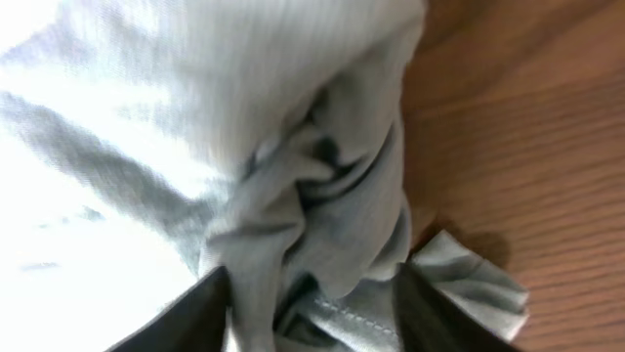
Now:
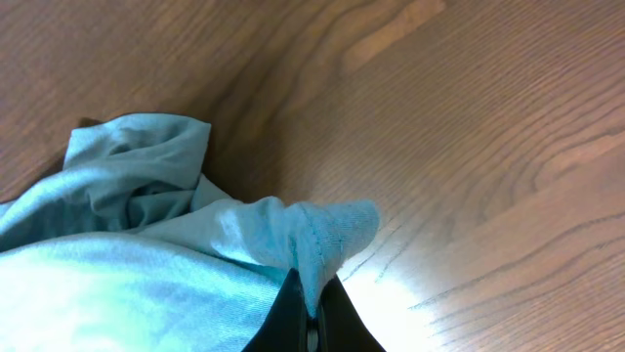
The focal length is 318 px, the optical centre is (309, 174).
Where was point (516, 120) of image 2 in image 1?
out of view
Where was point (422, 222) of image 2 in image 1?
out of view
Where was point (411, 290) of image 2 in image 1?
out of view
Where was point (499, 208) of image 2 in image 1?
out of view
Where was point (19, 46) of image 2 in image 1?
out of view
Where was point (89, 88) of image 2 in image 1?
out of view
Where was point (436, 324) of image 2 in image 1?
out of view
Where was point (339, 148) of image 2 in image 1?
out of view
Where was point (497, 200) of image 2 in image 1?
out of view
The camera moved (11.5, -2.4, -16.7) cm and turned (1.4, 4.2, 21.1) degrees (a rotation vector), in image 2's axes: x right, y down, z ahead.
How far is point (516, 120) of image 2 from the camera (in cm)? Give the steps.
In image 1: out of view, so can't triangulate
Depth ≈ 27.3 cm
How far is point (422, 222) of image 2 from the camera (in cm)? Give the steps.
In image 1: out of view, so can't triangulate
Depth ≈ 28.8 cm
